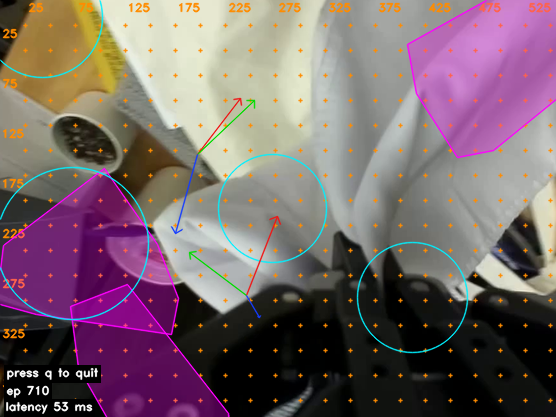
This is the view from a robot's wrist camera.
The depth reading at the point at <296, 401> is 4.7 inches.
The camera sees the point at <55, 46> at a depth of 19.0 inches.
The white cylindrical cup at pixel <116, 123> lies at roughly 19.2 inches from the camera.
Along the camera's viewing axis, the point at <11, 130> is 20.0 inches out.
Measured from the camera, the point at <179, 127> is 18.3 inches away.
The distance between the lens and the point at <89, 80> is 19.7 inches.
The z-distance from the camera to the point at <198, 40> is 16.1 inches.
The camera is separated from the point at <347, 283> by 5.1 inches.
